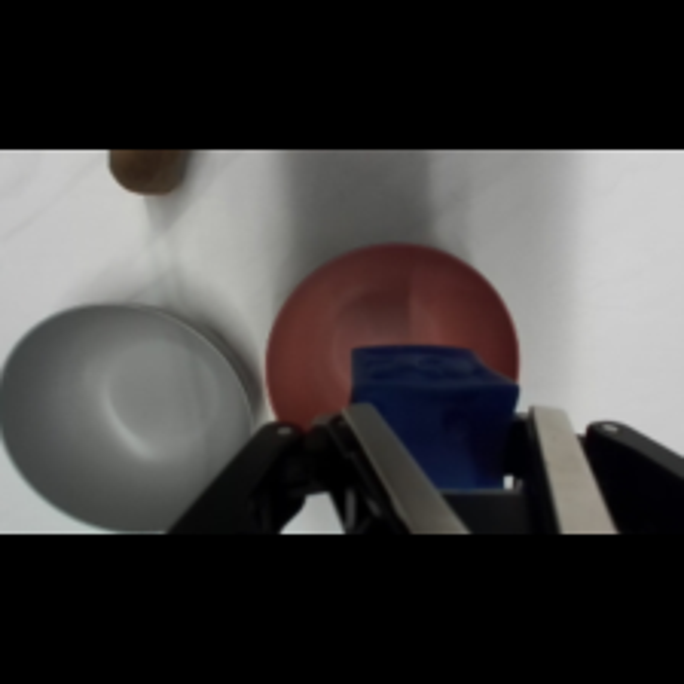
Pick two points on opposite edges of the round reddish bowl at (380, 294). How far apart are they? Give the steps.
Physical span: about 15.9 cm
Edges: (270, 352), (502, 300)
Span in pixels = sqrt((502 - 270)^2 + (352 - 300)^2) = 238 px
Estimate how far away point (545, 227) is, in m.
0.289
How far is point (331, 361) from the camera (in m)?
0.304
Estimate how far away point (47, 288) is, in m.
0.291
